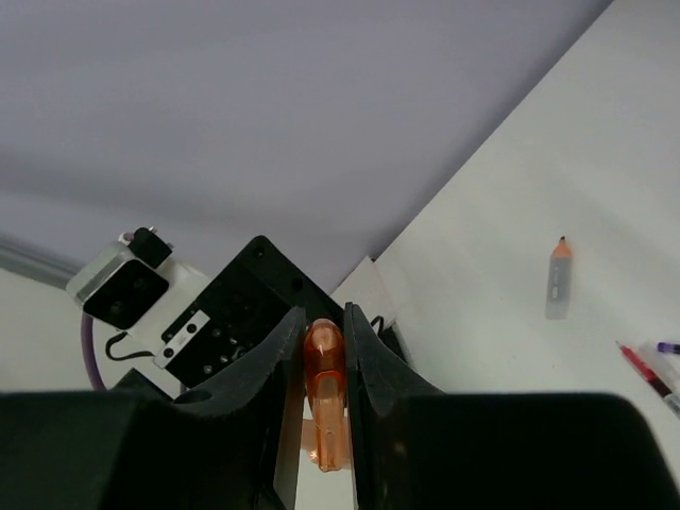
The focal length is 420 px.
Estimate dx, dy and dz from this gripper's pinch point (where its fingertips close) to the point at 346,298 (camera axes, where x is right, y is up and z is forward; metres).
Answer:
(0.015, -0.058, 0.672)

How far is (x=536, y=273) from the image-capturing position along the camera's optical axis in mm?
520

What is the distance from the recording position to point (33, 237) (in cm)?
65.5

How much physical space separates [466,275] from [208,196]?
16.77 inches

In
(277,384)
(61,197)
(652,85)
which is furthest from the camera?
(61,197)

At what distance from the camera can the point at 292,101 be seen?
62.6 cm

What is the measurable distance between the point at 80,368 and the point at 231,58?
0.582m

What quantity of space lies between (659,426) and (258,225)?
604 mm

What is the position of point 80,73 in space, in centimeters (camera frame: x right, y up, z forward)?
(-33.9, 23.9, 53.7)

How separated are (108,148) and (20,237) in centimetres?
21.4

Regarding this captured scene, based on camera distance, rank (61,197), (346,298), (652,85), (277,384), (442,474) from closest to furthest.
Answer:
(442,474) < (277,384) < (652,85) < (61,197) < (346,298)

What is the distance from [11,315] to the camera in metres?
0.639

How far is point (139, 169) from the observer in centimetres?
63.3

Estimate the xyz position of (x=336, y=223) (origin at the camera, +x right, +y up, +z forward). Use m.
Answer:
(-0.010, 0.064, 0.775)

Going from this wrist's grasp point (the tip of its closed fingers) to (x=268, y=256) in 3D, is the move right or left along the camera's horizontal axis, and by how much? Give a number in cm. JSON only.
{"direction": "left", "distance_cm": 4.1}

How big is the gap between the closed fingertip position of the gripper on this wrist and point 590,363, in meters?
0.390

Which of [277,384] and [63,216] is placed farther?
[63,216]

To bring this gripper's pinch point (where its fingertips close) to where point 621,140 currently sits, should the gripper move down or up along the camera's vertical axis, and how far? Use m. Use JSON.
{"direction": "up", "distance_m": 0.162}

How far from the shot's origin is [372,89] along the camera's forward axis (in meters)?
0.640

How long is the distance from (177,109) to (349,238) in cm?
36.6

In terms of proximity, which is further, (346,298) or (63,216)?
(346,298)

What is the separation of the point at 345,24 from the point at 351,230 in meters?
0.344

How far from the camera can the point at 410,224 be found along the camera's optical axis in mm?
765

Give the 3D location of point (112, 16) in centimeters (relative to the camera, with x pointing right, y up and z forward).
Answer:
(-28.2, 29.7, 50.9)

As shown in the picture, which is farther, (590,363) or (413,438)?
(590,363)

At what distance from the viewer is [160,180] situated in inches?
25.67

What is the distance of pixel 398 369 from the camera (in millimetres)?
87
